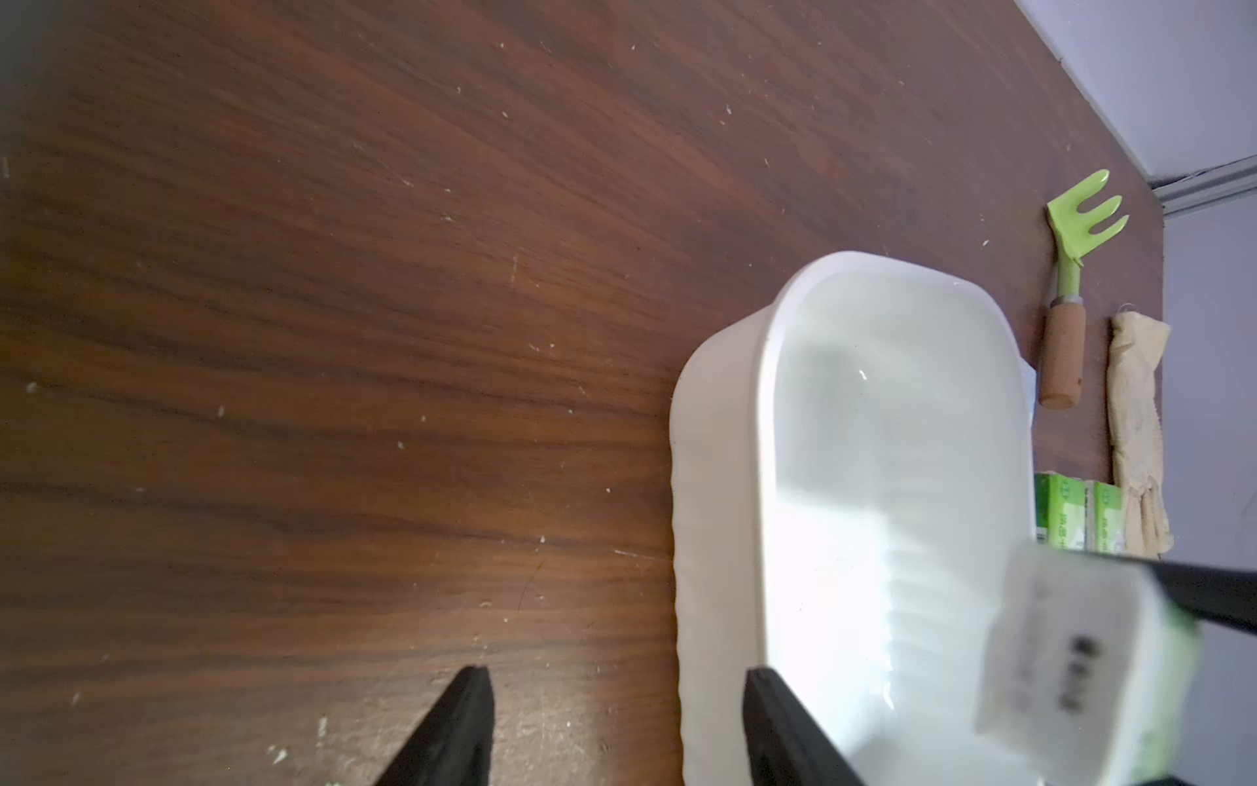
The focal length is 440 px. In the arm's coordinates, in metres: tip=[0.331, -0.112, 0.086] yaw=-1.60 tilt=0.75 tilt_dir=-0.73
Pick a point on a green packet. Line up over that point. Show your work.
Green packet: pixel (1058, 492)
Spot straight below the gripper: (529, 590)
Offset right in the image ≈ 0.369 m
Offset up in the image ≈ 0.018 m
Image right, in the arm's axes = (cos(yaw), sin(yaw)) = (cos(-1.60), sin(-1.60)) = (-0.029, -1.000)
Image up, in the arm's axes = (-sin(yaw), cos(yaw)) = (1.000, -0.029)
Move = offset right × image right + offset up × image up = 0.369 × (-0.029, -1.000) + 0.018 × (1.000, -0.029) = (0.007, -0.370) m
New position = tip + move = (0.331, -0.112) + (0.007, -0.370) = (0.338, -0.482) m
Distance to move = √(0.007² + (-0.370)²) = 0.370 m
Lined up already (within 0.02 m)? 0.370 ≥ 0.02, so no
